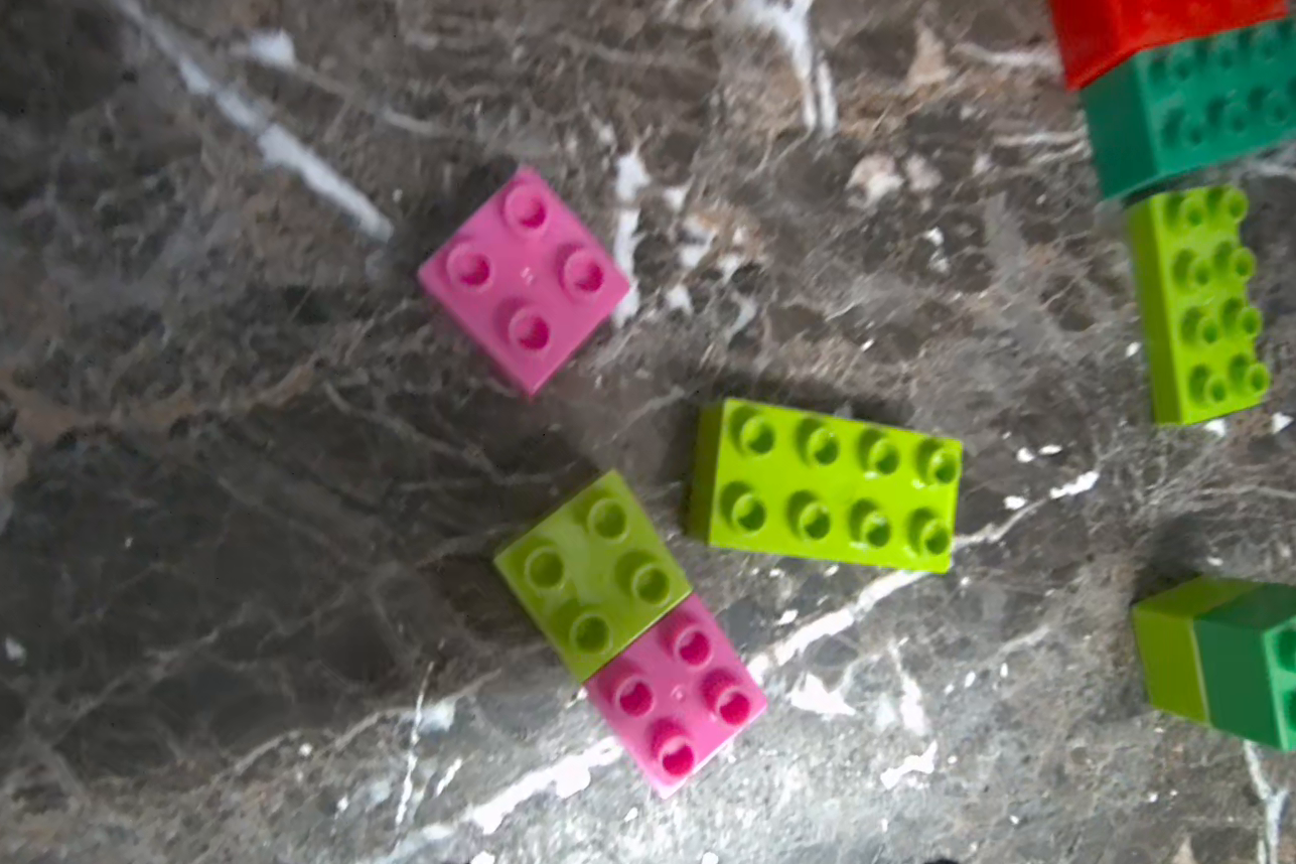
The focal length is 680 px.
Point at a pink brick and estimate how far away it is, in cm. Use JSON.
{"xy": [524, 276], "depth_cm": 13.9}
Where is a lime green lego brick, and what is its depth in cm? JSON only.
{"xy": [1195, 267], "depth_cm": 19.9}
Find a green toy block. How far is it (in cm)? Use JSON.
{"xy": [813, 485], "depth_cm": 15.9}
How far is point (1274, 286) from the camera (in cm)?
22.3
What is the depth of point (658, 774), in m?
0.148
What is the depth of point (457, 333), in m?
0.155
